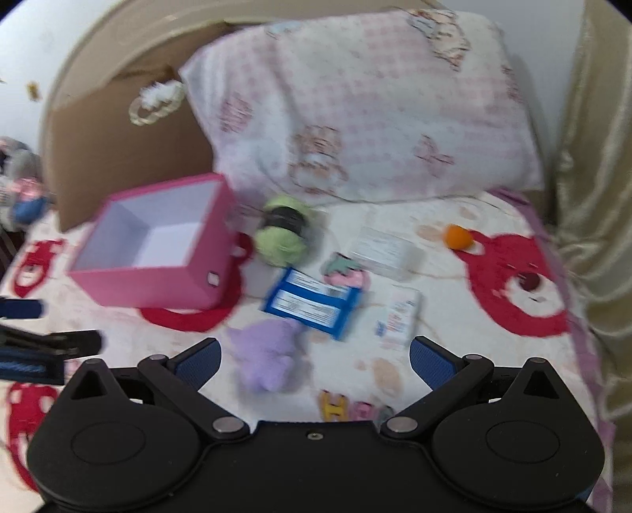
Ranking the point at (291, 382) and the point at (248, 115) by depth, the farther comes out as the point at (248, 115).
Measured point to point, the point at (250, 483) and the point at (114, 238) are 0.63m apart.
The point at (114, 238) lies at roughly 0.51m from the camera.
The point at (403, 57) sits 0.38m from the camera.
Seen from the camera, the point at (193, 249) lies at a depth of 0.37m.
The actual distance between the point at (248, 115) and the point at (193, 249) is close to 0.27m.
